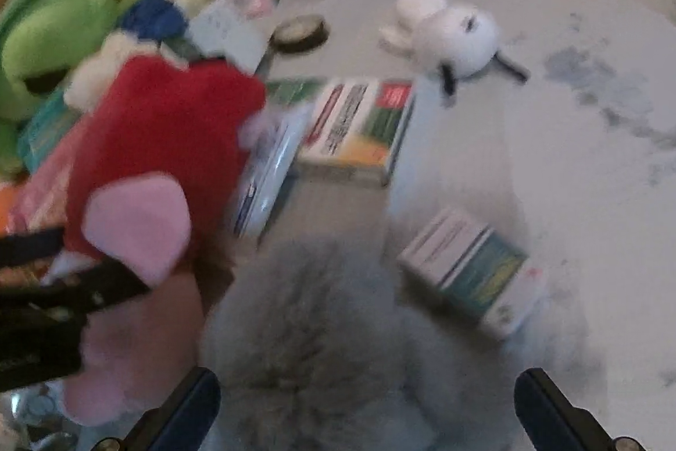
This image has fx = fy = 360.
> Please tell me the depth of the boxed pack at pixel <471, 267> as seen from the camera. Use mm.
That's 147mm.
> From end to end, how long is the boxed pack at pixel <471, 267>, in mm?
Best guess, 59mm.
> What's the range from the camera to the grey furry toy at pixel <317, 392>, in mm?
Roughly 107mm.
